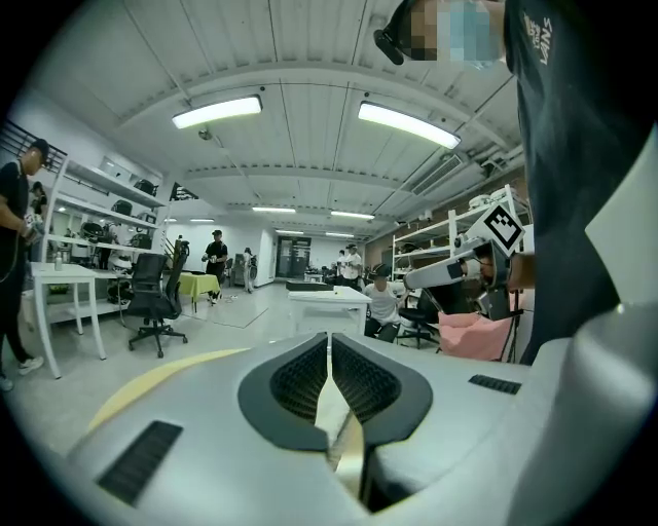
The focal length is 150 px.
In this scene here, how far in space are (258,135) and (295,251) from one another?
12.697ft

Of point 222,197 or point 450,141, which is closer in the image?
point 450,141

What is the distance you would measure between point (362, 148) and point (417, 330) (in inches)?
118.13

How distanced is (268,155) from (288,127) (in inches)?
32.20

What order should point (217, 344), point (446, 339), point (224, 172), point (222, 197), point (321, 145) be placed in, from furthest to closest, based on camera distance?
point (222, 197), point (224, 172), point (321, 145), point (217, 344), point (446, 339)

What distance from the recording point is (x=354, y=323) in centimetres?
120.7

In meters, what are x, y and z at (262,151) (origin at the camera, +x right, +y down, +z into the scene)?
(-1.251, -2.006, 2.386)

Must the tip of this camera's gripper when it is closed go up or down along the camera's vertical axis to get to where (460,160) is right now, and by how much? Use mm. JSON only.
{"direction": "up", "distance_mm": 1587}

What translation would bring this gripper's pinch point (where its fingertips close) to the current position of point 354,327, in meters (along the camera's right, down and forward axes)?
(0.177, 0.477, 1.052)

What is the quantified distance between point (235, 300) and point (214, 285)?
932mm

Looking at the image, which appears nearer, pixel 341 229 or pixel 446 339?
pixel 446 339

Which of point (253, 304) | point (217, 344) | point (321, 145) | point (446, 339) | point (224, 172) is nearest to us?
point (446, 339)

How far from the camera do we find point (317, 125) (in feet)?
6.10

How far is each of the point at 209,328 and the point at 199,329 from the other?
0.14 m

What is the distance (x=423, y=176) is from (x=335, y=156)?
5.970 ft

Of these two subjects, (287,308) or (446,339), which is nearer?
(446,339)

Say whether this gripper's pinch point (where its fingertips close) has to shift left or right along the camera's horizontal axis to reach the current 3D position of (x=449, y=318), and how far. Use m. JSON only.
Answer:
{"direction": "right", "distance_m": 1.238}

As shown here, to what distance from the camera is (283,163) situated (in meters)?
2.79

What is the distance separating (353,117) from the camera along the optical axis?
66.16 inches

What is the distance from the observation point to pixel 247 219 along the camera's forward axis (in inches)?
207.61

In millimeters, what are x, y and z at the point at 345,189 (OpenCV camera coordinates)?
(385, -1789, 3715)

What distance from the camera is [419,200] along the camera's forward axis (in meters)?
3.68

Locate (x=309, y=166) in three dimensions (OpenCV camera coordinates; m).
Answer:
(-0.427, -1.927, 2.909)

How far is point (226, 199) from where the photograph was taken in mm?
4400

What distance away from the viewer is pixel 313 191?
12.949ft

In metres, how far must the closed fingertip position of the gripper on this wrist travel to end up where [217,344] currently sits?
2.23

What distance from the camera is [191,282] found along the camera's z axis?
2.25m
